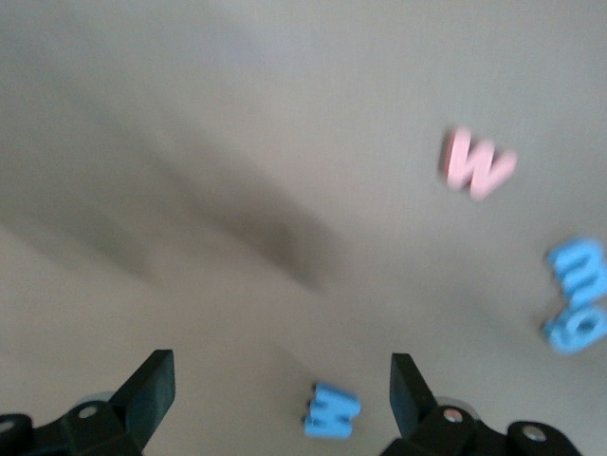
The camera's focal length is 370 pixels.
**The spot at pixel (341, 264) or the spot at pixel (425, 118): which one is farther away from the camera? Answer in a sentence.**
The farther one is the spot at pixel (341, 264).

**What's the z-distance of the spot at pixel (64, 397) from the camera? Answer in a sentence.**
That's 249 millimetres.

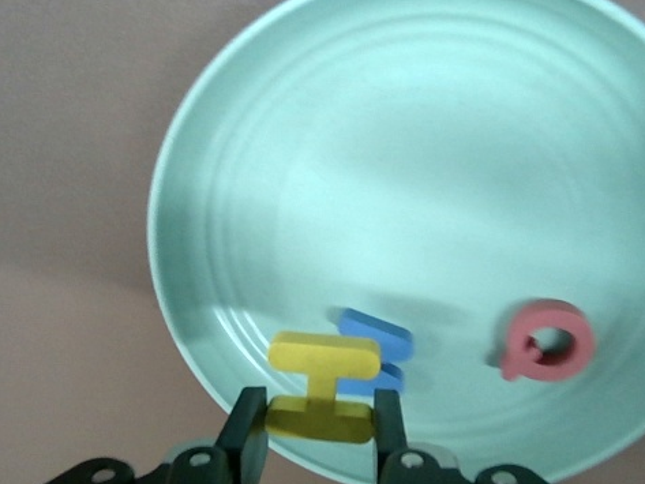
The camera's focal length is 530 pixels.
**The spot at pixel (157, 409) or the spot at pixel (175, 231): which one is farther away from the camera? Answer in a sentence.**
The farther one is the spot at pixel (157, 409).

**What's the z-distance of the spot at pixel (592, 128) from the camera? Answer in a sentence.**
That's 172 millimetres.

